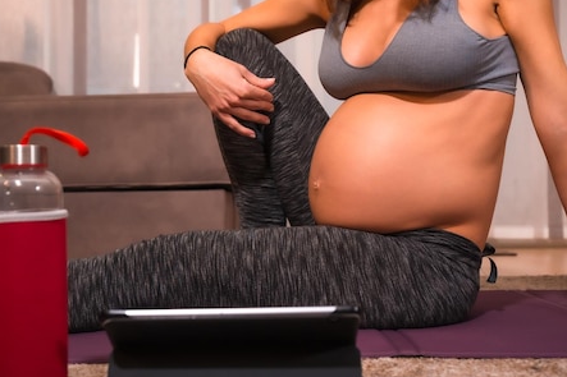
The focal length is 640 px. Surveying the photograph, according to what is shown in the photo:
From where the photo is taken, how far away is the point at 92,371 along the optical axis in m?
0.73

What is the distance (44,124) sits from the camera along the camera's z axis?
166 cm

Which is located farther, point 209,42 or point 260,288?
point 209,42

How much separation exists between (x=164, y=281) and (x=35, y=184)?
30 cm

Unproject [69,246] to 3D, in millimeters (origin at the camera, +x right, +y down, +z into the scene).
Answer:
(-546, 148, 1664)

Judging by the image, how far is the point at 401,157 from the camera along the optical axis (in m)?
0.89

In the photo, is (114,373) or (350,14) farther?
(350,14)

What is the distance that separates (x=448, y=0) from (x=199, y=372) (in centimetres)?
63

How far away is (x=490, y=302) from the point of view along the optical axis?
3.87ft

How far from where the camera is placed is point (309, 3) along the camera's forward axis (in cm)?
116

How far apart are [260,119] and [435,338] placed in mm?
440

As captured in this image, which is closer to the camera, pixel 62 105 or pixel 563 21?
pixel 62 105

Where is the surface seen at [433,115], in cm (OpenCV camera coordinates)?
(21, -10, 91)

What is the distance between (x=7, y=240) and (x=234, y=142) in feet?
1.89

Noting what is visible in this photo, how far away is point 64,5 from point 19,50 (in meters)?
0.28

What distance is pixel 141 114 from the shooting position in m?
1.66

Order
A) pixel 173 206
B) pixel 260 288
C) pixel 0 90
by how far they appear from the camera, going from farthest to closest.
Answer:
pixel 0 90 → pixel 173 206 → pixel 260 288

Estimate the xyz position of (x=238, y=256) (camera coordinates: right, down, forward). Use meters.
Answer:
(-0.06, 0.09, 0.84)

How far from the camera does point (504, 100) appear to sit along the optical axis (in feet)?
3.05

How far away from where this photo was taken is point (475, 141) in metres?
0.91

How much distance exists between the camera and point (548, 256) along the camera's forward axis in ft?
7.86

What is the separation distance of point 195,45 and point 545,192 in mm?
2189

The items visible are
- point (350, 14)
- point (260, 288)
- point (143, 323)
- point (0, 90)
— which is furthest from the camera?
point (0, 90)
